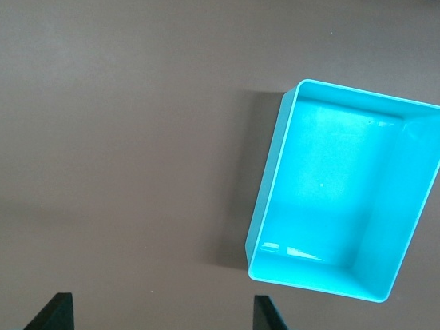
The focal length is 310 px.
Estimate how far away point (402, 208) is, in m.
0.514
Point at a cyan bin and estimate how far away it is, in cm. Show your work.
Position in the image: (268, 184)
Edges: (324, 291), (366, 91)
Size in pixels = √((366 − 324)² + (291 − 91)²) = 204 px
True size ≈ 31.8 cm
Distance = focal length × true size / size in pixels = 310 × 31.8 / 204 = 48.3 cm
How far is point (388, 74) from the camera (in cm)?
52.7
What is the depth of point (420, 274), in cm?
61.0
